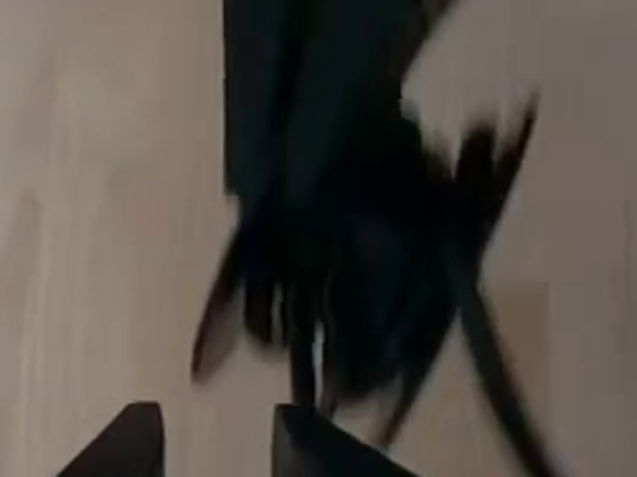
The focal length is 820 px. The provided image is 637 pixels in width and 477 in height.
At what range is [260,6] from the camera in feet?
0.425

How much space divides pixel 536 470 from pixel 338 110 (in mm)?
150

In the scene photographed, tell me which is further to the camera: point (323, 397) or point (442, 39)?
point (442, 39)

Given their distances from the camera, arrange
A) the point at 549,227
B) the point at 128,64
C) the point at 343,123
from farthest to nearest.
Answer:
the point at 128,64 > the point at 549,227 > the point at 343,123

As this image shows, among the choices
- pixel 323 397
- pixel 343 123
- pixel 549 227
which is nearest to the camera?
pixel 343 123

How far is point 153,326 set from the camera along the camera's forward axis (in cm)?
27.5

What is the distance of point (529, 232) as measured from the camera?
0.262m

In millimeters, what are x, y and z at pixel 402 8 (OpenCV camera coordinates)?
(11, -31, 120)

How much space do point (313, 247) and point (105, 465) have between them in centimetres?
6.6

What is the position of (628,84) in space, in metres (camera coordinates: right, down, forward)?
(0.089, -0.045, 0.273)

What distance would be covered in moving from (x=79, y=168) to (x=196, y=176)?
4.8 cm

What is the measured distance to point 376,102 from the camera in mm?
125

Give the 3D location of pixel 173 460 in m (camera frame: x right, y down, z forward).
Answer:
(-0.046, 0.071, 0.257)

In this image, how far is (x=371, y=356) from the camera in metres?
0.146

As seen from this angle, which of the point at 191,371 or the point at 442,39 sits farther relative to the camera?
the point at 442,39

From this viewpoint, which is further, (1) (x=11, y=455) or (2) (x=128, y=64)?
(2) (x=128, y=64)

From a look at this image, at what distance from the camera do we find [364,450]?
0.091 m

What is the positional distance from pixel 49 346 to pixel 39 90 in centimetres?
10.9

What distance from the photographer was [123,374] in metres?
0.271

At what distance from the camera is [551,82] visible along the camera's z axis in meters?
0.278

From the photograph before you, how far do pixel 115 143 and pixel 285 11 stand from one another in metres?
0.192

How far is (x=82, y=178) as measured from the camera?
0.992ft

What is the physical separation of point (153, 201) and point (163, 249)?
0.020 metres
